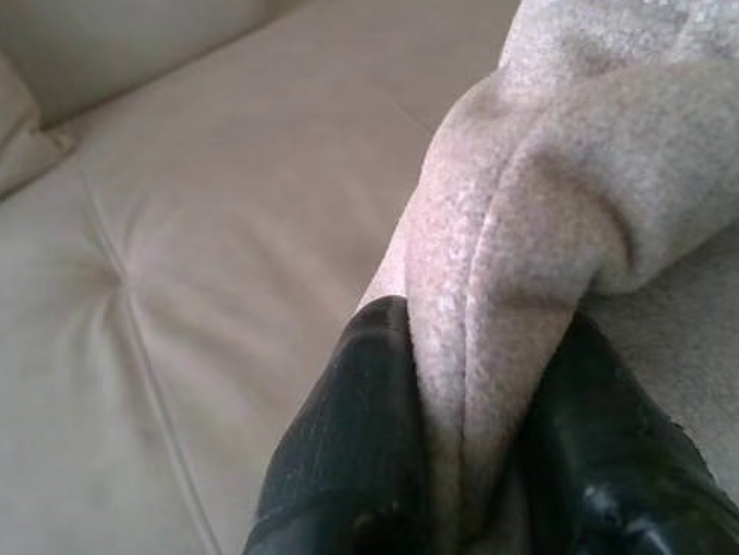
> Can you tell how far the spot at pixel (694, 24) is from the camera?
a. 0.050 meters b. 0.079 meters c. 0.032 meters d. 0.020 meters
b
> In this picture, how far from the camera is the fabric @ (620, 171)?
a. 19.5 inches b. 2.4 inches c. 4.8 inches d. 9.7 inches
b
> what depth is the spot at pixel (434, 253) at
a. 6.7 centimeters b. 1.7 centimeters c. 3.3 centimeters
a
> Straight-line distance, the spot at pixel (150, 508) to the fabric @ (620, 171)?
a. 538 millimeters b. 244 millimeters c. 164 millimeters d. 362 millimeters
d
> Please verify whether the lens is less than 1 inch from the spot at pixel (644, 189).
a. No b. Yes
a
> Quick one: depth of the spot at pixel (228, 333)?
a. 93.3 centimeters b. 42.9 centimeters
b
